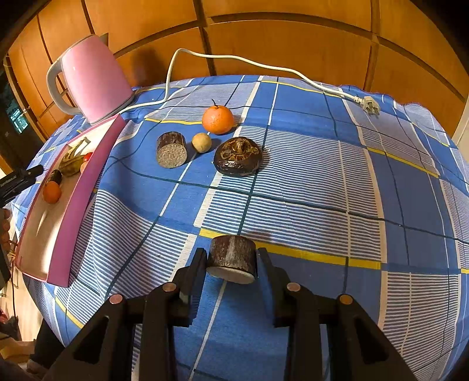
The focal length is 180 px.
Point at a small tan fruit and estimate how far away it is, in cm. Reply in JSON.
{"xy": [201, 140], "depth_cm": 19.0}
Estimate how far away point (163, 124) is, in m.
0.249
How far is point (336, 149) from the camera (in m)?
0.181
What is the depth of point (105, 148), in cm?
21.7
